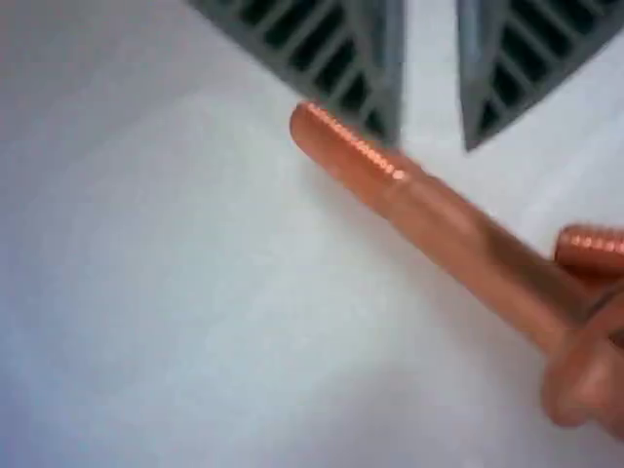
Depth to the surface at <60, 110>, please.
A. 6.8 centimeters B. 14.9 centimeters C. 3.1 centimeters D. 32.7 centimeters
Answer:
B
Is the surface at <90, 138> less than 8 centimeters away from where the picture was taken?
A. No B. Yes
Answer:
A
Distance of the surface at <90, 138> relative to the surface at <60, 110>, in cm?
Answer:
1.2 centimeters
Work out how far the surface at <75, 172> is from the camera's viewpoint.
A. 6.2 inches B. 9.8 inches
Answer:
A
